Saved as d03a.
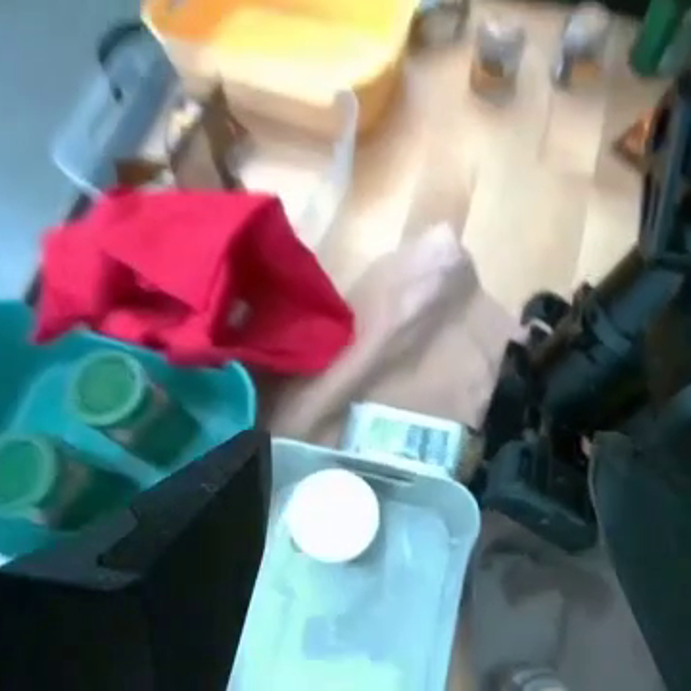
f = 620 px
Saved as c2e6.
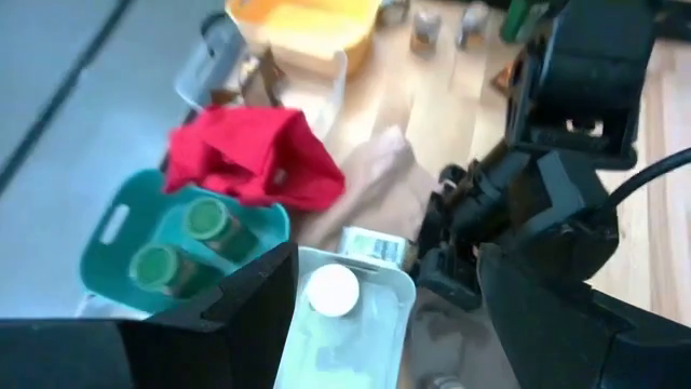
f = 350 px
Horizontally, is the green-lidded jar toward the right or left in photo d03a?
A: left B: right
A

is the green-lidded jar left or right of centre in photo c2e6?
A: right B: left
B

